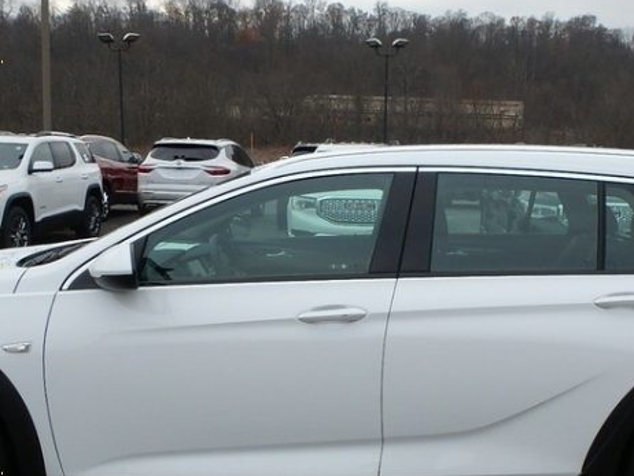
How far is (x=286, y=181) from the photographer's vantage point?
3.35 metres

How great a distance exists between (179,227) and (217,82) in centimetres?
6279

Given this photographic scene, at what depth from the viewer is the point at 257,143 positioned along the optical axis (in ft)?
212

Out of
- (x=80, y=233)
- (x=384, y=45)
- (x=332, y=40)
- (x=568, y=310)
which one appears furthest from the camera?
(x=332, y=40)

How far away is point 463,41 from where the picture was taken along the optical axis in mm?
61003

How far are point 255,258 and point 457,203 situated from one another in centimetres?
82

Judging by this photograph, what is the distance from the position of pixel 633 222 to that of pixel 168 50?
2538 inches

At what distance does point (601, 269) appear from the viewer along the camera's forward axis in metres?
3.09

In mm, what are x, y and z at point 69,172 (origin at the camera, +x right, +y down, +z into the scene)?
(-3800, -1003, 13187)

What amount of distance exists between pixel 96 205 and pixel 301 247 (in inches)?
452

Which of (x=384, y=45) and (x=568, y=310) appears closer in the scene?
(x=568, y=310)

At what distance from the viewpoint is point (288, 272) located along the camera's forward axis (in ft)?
10.5

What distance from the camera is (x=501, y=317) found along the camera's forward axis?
3011mm

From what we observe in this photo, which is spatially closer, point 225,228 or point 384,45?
point 225,228

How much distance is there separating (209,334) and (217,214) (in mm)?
495

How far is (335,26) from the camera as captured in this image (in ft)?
213

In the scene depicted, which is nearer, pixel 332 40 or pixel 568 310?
pixel 568 310

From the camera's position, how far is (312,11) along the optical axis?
65317mm

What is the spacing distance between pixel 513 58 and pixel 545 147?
2323 inches

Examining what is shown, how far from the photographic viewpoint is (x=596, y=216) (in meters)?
3.17

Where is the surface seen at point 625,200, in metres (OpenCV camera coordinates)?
(1.20, -0.14, 3.16)

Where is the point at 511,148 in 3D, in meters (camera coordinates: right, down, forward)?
(0.82, -0.38, 3.48)

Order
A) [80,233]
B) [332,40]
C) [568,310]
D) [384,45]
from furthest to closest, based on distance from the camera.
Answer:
[332,40] → [384,45] → [80,233] → [568,310]
